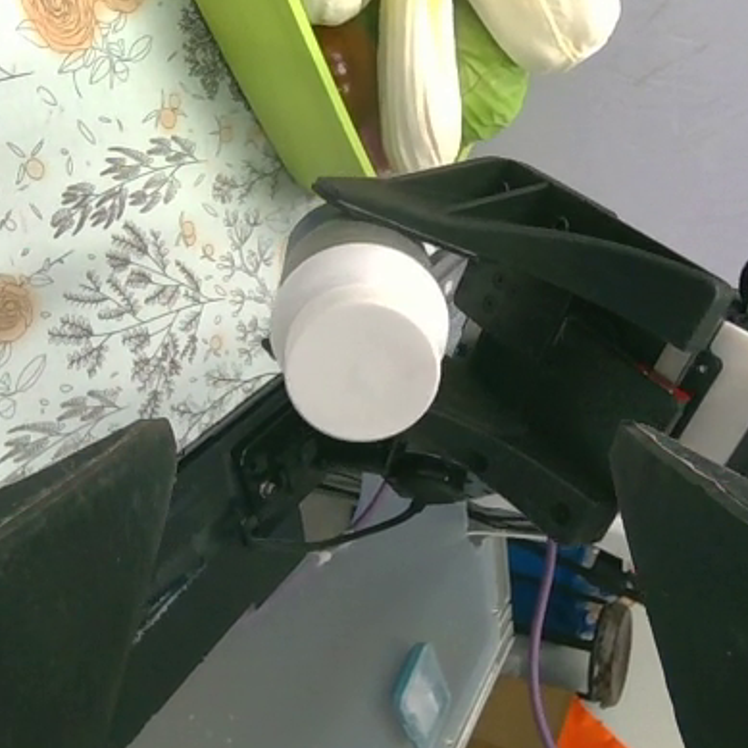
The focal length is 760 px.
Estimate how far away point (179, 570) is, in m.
0.433
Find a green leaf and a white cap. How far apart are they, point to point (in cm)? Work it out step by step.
Green leaf: at (495, 83), depth ≈ 46.4 cm
White cap: at (362, 312), depth ≈ 18.2 cm
Offset in the image plane ≈ 16.9 cm
Depth offset = 46.4 − 18.2 = 28.2 cm
Straight-line distance = √(offset in the image plane² + depth offset²) = √(16.9² + 28.2²) = 32.9 cm
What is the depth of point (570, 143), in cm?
67.3
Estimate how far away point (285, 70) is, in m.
0.399
